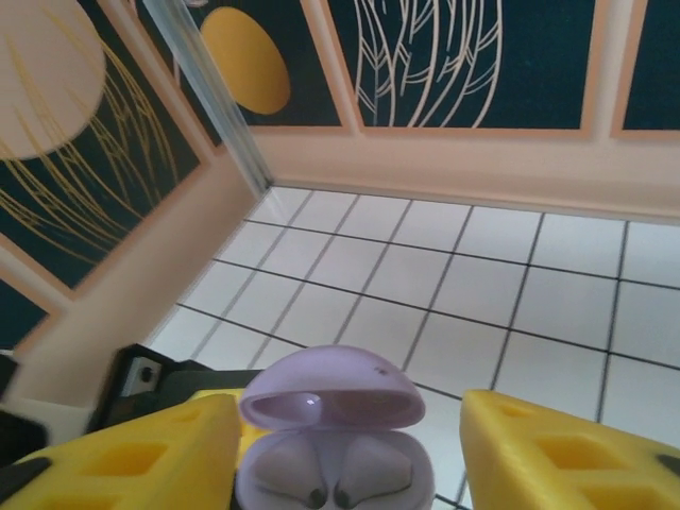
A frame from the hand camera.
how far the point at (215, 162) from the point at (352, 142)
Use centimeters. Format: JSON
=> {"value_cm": 27.5}
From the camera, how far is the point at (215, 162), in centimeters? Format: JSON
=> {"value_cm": 80.2}
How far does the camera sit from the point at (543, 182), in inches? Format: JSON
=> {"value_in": 23.3}
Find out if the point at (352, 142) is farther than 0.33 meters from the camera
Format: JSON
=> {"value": true}
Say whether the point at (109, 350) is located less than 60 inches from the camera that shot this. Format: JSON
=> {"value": true}
